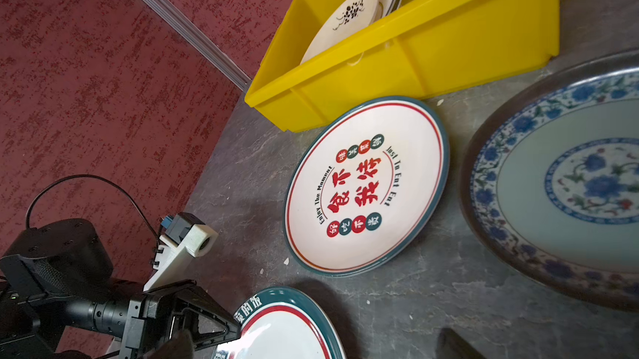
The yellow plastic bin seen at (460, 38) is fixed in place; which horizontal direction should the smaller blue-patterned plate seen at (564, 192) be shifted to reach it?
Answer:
Left
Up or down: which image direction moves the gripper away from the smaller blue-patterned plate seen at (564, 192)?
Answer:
Down
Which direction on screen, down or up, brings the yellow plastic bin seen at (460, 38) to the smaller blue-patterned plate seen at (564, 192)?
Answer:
Down
